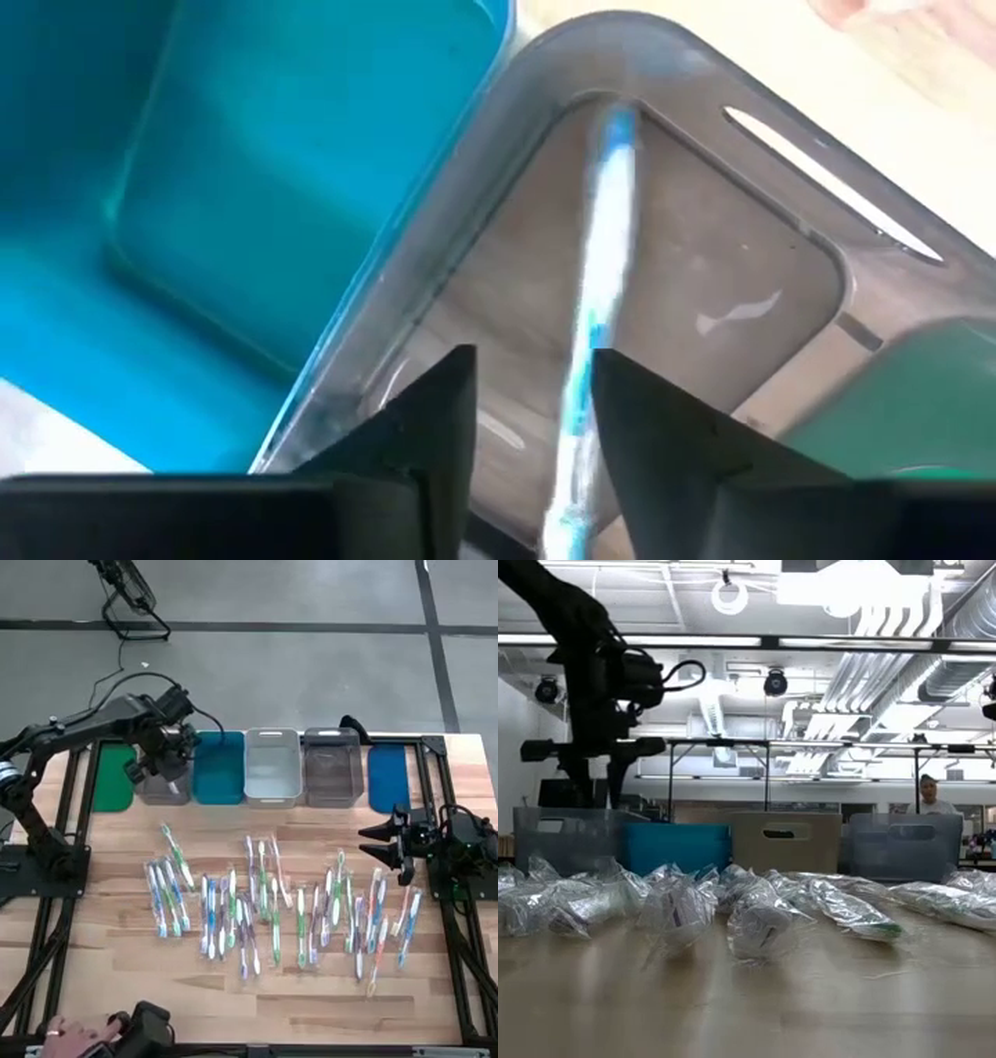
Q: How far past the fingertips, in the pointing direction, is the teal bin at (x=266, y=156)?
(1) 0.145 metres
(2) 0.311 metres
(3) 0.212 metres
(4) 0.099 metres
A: 4
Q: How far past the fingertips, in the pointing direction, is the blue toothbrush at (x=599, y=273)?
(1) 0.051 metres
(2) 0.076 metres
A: 2
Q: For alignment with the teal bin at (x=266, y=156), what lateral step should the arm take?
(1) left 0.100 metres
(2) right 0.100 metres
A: 1
